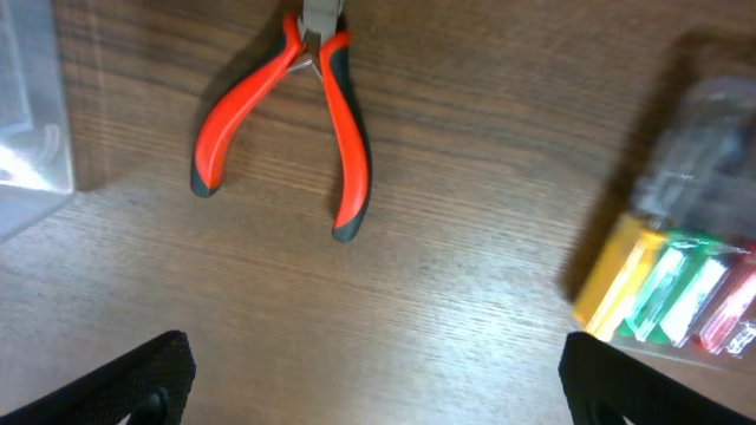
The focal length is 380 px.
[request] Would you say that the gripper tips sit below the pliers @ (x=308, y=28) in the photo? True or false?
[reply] True.
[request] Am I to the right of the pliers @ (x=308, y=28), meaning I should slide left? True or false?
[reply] True.
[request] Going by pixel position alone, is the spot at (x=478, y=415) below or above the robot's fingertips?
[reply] Below.
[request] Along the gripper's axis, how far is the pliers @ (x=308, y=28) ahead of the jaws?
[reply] 7.9 centimeters.
